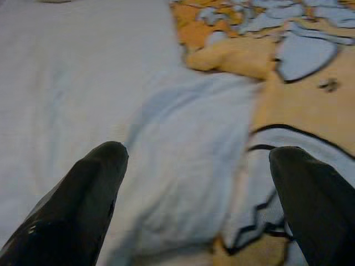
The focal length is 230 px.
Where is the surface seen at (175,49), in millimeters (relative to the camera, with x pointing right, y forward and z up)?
(-8, 492, 184)

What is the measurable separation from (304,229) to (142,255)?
0.787 ft

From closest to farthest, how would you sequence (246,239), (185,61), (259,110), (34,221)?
(34,221) → (246,239) → (259,110) → (185,61)

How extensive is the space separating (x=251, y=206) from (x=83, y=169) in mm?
204

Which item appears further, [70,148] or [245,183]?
[70,148]

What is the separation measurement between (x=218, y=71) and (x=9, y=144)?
0.340 metres

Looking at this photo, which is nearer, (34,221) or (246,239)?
(34,221)

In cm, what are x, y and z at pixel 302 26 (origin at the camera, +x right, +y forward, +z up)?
(20.7, 37.6, 18.0)

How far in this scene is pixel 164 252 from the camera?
10.61 inches

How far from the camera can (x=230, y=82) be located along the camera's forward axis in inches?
14.16

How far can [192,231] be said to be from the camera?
0.248m

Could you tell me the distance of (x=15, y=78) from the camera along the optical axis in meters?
0.471

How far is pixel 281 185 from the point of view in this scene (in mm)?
91

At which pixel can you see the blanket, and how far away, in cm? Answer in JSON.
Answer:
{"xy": [183, 167], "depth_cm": 26.8}

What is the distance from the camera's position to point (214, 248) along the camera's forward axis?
25.0 cm

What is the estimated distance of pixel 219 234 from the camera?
0.241 meters

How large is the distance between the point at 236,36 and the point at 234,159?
340mm

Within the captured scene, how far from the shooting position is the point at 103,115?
342 millimetres
